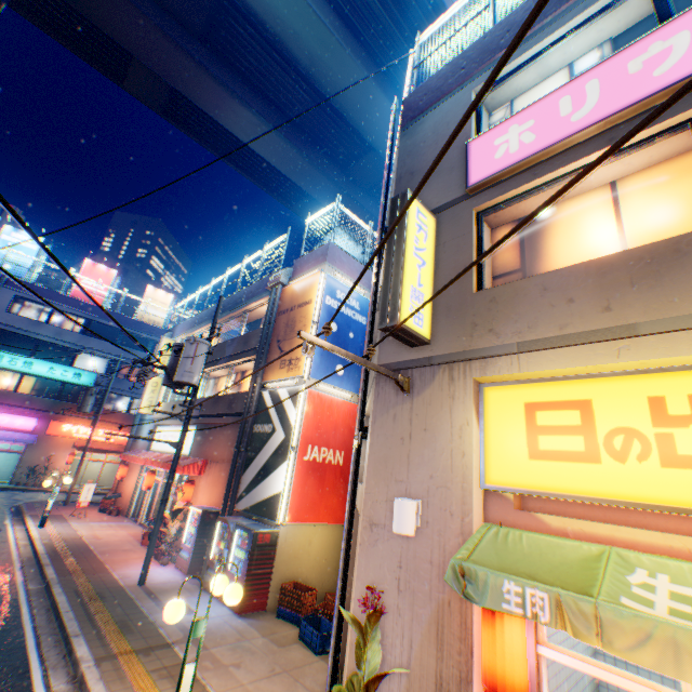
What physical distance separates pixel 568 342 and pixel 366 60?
853 inches

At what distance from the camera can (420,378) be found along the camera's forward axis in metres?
5.52

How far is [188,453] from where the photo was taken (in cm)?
1761

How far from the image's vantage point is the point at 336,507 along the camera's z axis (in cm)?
1219

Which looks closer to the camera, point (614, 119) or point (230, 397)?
point (614, 119)

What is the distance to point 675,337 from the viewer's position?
348 cm

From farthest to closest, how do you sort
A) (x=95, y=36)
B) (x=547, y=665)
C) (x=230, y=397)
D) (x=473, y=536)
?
(x=95, y=36), (x=230, y=397), (x=547, y=665), (x=473, y=536)

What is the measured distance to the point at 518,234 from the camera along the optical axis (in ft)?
19.2

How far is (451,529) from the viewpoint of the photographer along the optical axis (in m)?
4.40

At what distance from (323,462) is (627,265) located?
10.3 meters

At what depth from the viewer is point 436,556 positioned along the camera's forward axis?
14.5 ft

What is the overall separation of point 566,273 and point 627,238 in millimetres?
1097

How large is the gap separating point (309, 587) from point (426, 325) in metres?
8.86

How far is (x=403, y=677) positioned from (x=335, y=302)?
1129cm

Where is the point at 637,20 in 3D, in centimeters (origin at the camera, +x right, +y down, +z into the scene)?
(475, -532, 564)

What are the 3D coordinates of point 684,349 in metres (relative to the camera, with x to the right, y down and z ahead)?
(3.34, 0.04, 3.40)

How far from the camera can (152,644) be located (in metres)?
7.38

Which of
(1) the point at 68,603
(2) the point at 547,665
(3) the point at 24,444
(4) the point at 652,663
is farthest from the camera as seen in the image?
(3) the point at 24,444

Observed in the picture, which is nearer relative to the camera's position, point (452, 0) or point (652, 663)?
point (652, 663)

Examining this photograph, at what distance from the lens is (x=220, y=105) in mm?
21484

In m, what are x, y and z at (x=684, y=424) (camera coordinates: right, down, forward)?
(3.25, 0.75, 3.32)

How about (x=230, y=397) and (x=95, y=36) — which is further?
(x=95, y=36)

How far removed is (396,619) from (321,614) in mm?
6366
